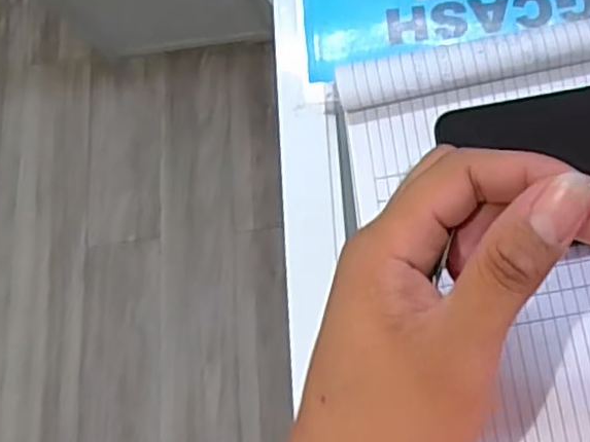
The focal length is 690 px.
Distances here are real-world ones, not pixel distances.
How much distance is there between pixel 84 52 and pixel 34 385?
713 millimetres

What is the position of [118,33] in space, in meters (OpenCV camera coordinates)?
(-0.363, -0.416, 1.674)

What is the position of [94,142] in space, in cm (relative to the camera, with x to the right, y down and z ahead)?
(-40.7, -17.2, 166.3)

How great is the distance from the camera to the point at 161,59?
166.8cm

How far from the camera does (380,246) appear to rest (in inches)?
8.92

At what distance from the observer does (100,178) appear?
163.7 cm

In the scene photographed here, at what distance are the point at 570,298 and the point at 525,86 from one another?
0.372 feet

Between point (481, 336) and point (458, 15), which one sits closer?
point (481, 336)

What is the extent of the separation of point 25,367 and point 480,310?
1493 mm

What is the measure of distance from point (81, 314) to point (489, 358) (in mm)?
1443

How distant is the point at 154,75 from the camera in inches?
65.72

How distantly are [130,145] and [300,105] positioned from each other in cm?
132.0

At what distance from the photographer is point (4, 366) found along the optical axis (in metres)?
1.572

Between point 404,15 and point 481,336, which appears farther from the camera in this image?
point 404,15

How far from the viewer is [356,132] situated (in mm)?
363

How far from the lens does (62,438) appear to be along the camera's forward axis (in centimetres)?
149.1

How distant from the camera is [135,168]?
1637mm

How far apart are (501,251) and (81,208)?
150.7 cm

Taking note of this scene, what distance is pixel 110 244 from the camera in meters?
1.594

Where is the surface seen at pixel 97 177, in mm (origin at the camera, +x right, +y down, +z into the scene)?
(-394, -95, 1639)
